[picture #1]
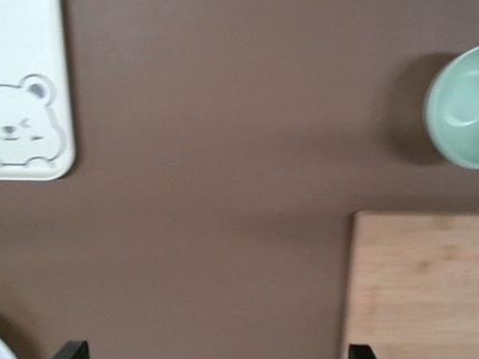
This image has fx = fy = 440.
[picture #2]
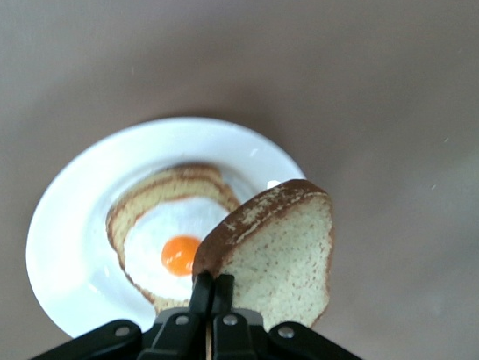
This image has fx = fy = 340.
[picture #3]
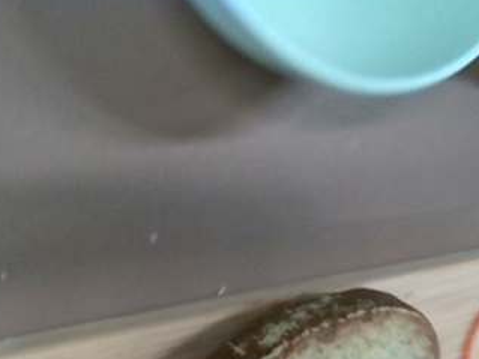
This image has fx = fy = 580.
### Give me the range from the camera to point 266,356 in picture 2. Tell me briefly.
108 mm, roughly.

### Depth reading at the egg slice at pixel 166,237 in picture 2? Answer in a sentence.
Its depth is about 260 mm.

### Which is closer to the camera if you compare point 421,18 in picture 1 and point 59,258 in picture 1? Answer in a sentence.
It looks like point 421,18 in picture 1 is nearer.

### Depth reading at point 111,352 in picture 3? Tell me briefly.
Roughly 169 mm.

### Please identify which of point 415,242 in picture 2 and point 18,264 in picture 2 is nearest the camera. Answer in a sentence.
Point 18,264 in picture 2 sits closer.

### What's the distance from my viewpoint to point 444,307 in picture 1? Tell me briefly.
Approximately 514 mm.

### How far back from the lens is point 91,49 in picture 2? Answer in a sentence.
The depth is 225 mm.

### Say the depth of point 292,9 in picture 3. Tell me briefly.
Approximately 185 mm.

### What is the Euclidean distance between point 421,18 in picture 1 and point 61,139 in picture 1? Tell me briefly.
Approximately 402 mm.

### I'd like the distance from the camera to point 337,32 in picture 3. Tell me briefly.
Estimated at 185 mm.

